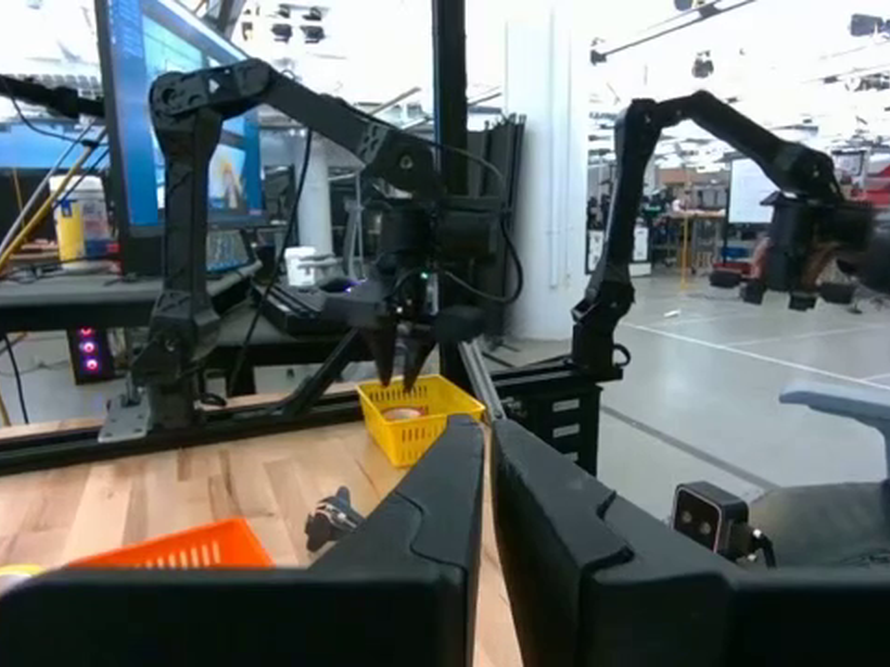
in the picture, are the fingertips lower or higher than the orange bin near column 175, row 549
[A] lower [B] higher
[B]

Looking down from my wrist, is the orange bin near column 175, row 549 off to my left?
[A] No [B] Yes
[B]

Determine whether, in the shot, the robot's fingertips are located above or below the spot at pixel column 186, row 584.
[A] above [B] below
[A]

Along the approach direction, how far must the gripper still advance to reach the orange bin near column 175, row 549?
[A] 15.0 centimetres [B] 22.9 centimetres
[B]

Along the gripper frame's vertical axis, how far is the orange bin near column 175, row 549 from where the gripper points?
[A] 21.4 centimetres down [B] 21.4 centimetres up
[A]

